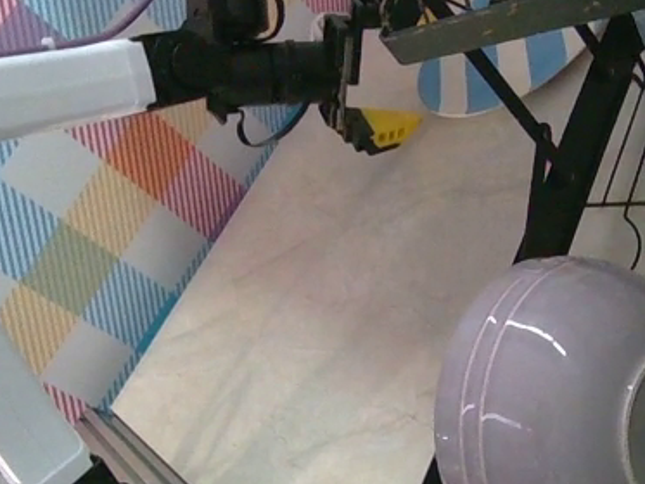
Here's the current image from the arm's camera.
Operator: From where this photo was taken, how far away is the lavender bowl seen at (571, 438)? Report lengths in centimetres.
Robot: 27.3 cm
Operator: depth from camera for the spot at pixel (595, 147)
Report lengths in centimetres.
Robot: 48.5 cm
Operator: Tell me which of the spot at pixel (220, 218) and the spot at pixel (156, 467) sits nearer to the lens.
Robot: The spot at pixel (156, 467)
